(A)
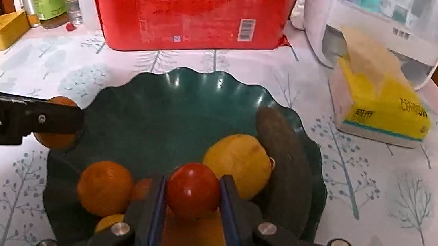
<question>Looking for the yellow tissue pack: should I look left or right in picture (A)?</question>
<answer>right</answer>
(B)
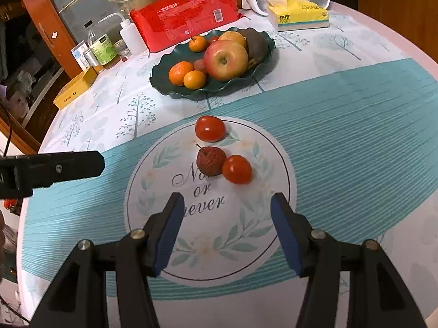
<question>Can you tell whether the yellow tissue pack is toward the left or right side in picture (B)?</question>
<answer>right</answer>
